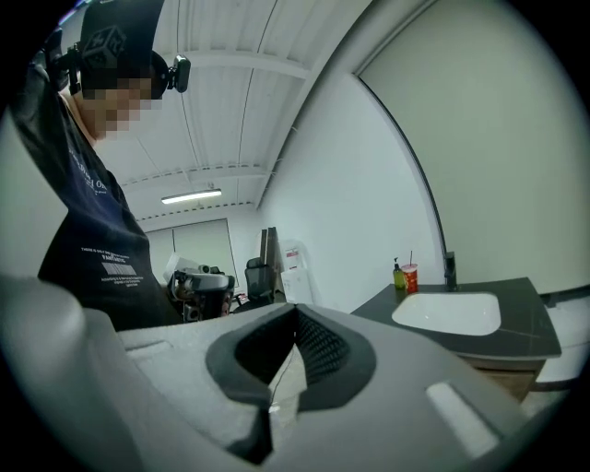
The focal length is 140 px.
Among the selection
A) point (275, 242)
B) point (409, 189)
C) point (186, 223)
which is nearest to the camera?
point (409, 189)

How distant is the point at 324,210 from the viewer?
1.437 meters

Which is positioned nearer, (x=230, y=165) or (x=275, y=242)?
(x=230, y=165)

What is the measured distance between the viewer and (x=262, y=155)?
2.209 meters

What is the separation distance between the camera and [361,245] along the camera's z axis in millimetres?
1063

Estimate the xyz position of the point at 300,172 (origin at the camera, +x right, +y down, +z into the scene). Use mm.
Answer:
(52, -819, 1721)

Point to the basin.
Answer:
(447, 312)

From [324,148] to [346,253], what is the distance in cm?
105.1

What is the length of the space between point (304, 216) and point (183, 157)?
6.804 ft

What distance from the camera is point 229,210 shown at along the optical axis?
3.977 metres

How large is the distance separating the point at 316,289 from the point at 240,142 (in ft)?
7.931

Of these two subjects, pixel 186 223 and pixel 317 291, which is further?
pixel 186 223

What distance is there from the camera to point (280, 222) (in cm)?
267.2

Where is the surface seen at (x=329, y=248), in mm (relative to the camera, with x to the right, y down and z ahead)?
(344, 138, 1441)

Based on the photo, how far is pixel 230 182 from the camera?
280.4cm

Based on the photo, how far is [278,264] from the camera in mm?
2942

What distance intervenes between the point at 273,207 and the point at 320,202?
66.91 inches

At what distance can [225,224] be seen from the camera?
3.946m
